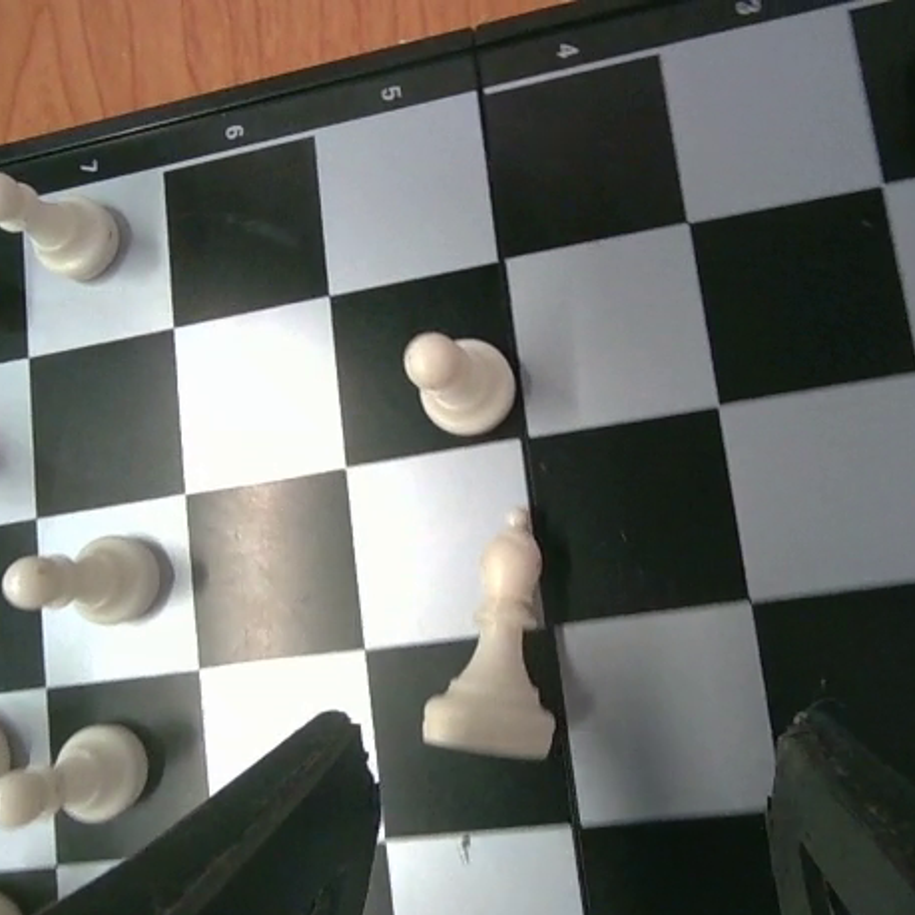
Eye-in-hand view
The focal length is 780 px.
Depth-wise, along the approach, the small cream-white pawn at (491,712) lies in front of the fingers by 17 mm.
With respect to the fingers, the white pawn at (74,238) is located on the left.
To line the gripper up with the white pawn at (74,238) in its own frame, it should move 93 mm to the left and 49 mm up.
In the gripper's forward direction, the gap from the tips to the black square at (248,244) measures 77 mm.
